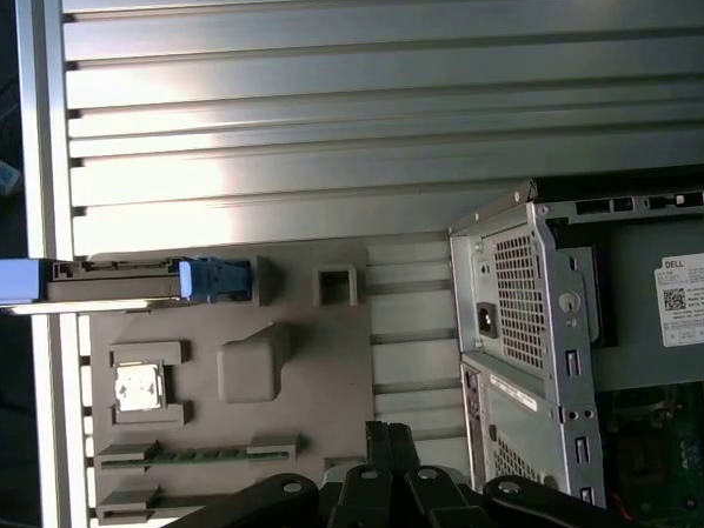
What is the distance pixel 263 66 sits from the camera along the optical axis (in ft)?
1.24

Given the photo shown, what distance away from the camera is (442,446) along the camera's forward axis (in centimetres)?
36.8

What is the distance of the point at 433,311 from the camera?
373mm

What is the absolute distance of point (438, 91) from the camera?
0.38 metres

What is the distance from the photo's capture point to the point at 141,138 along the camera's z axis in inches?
14.77

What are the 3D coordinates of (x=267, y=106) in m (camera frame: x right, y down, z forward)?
(-0.068, -0.128, 0.378)

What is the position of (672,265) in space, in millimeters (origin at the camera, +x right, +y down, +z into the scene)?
(153, 1, 219)

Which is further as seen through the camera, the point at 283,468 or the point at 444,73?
the point at 444,73

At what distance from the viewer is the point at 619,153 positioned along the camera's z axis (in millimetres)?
380

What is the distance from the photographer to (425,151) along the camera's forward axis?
0.38 metres

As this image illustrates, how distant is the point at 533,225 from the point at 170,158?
290 mm

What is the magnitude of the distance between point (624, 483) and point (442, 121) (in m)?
0.32

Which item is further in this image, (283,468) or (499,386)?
(283,468)

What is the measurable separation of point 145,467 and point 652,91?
49.9 centimetres

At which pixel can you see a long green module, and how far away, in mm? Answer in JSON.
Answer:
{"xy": [181, 455], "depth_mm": 351}

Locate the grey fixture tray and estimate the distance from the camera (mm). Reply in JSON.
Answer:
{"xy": [316, 368], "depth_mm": 365}

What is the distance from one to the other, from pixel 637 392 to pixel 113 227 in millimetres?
426

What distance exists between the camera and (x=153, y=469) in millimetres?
358

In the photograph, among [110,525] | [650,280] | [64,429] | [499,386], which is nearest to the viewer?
[650,280]
